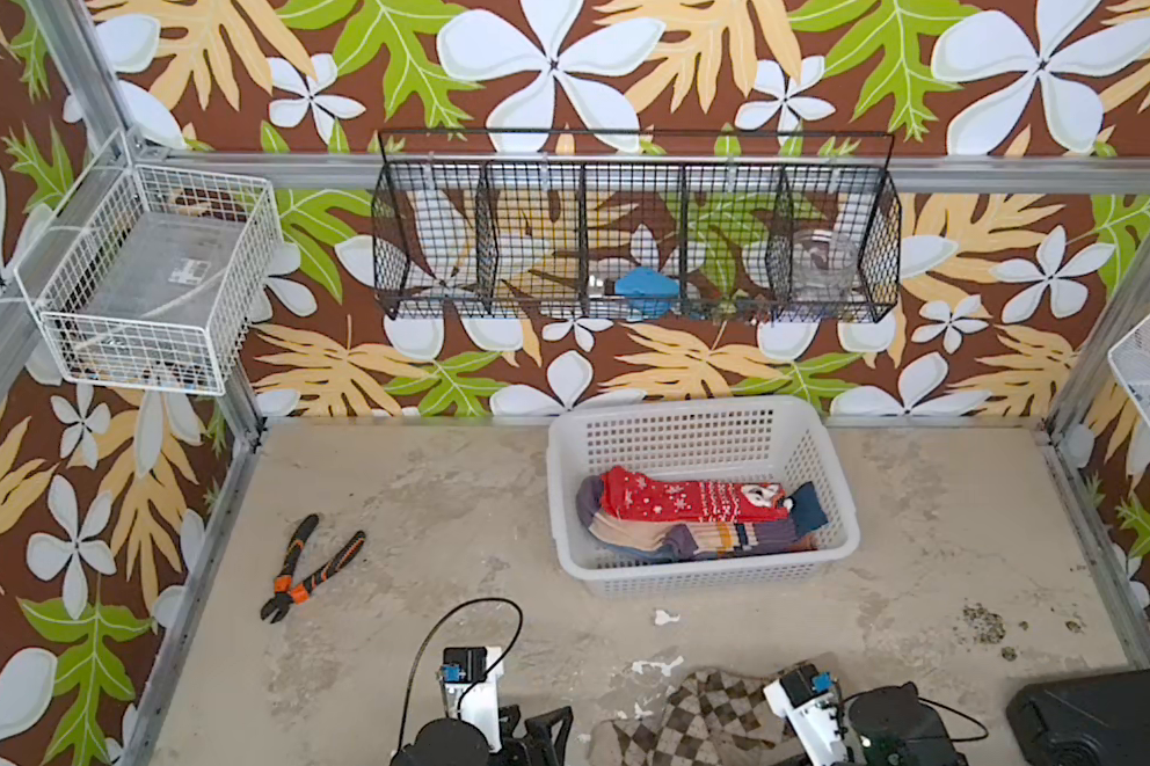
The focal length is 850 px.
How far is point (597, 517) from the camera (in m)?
1.055
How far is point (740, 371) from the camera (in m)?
1.205
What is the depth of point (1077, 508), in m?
1.176
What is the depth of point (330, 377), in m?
1.203
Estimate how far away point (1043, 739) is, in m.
0.875
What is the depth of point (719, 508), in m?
1.050
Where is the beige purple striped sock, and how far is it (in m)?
(797, 530), 1.049 m
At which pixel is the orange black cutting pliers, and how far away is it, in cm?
(288, 591), 103.4 cm
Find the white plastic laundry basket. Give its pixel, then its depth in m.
(706, 487), 1.099 m
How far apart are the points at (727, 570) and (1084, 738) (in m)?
0.401
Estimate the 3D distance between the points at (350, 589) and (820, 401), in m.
0.709
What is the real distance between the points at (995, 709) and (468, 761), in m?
0.629
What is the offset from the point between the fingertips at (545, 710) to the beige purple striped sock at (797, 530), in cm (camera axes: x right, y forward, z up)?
29.4, 21.7, 17.1
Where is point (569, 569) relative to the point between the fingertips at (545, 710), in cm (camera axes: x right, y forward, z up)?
1.8, 11.7, 13.0
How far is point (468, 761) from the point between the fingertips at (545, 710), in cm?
20.7
